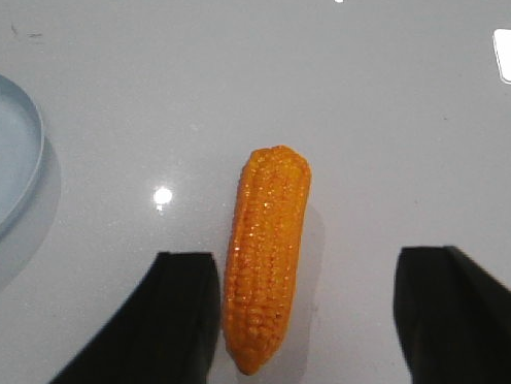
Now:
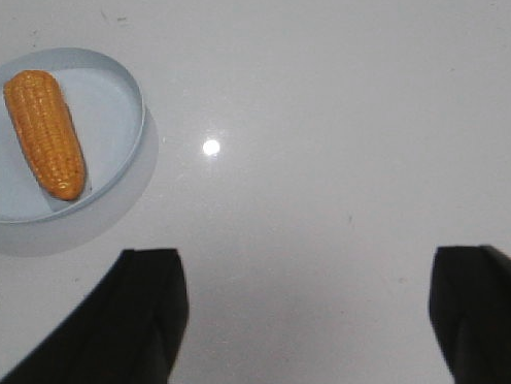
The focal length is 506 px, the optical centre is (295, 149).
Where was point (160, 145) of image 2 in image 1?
[60, 192]
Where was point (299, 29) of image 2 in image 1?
[250, 69]
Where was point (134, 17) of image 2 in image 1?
[51, 36]
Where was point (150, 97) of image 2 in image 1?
[57, 132]
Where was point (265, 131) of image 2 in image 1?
[199, 184]
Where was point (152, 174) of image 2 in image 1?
[44, 231]
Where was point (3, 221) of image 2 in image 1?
out of view
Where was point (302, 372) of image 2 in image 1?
out of view
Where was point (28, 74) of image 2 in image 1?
out of view
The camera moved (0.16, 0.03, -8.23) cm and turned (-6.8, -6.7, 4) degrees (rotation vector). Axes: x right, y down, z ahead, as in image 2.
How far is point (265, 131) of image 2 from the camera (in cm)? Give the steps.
Match in image 1: (199, 184)
Lens distortion: small
Corrected for the turn = (199, 184) rotated by (6.8, 6.7, -4) degrees = (260, 128)
Parallax in x = 260 - 265 = -5 px, too small to triangulate
Estimated depth ~ 46.0 cm
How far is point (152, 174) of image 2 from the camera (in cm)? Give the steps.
Match in image 1: (44, 231)
Lens distortion: small
Corrected for the turn = (44, 231) rotated by (6.8, 6.7, -4) degrees = (121, 182)
Parallax in x = 121 - 152 = -31 px
Pixels from centre = 121 - 295 = -174 px
Depth = (focal length * move right - pixels from centre * move ahead) / parallax = (506 * 0.16 - (-174) * (-8.23)) / (-31) = (80.96 - 1432.02) / (-31) = -1351.06 / (-31) = 43.6 cm
